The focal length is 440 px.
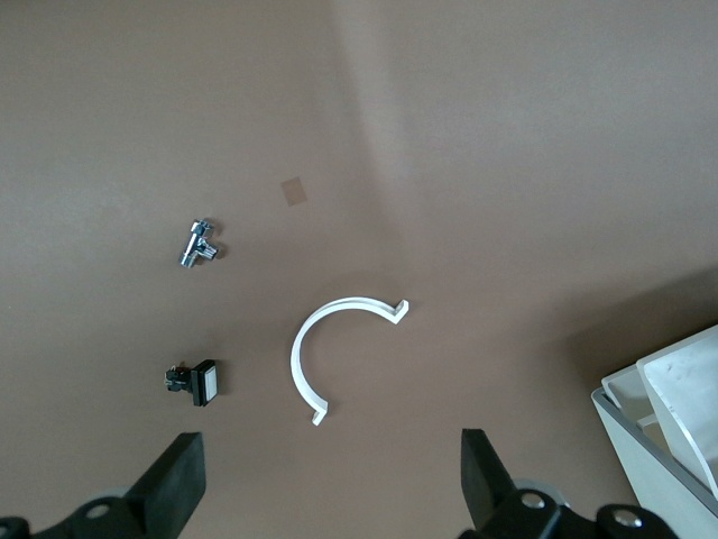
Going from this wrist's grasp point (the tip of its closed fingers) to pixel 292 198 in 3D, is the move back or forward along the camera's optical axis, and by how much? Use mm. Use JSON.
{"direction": "forward", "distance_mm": 356}

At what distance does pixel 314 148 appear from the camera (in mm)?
508

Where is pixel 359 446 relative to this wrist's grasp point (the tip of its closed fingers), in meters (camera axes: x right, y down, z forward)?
(0.006, 0.172, 0.427)

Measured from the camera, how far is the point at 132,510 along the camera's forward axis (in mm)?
110

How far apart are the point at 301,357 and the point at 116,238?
27.2 centimetres

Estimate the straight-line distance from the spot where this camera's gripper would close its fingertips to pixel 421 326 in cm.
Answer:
39.9

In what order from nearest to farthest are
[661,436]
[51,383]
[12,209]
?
[661,436] < [12,209] < [51,383]

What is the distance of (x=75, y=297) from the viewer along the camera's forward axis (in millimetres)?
548

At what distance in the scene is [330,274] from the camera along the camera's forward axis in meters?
0.540

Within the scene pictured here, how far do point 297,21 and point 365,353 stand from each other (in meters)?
0.398

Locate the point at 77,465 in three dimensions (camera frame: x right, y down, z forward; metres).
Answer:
(-0.396, 0.265, 0.599)

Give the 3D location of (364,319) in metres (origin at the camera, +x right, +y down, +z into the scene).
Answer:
(0.002, 0.057, 0.553)

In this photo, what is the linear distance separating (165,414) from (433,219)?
43.8cm

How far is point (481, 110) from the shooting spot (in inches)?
19.60

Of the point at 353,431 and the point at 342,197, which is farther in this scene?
the point at 353,431

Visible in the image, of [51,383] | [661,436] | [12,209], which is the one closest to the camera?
[661,436]

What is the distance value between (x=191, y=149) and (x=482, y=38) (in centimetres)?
35.6

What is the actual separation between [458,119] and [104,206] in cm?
43.4

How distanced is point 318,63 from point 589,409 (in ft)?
1.825

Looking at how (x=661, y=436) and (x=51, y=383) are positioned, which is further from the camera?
(x=51, y=383)

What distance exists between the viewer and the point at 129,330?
557 millimetres

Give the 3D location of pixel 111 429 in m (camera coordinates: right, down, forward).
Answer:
(-0.342, 0.211, 0.587)

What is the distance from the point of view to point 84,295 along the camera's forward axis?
0.547m

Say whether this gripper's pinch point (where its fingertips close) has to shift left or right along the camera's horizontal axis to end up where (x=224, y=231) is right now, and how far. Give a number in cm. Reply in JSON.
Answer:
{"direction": "left", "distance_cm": 15.7}

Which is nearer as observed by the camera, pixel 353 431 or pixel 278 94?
pixel 278 94

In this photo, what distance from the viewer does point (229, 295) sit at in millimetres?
547

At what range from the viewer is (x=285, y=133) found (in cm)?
50.4
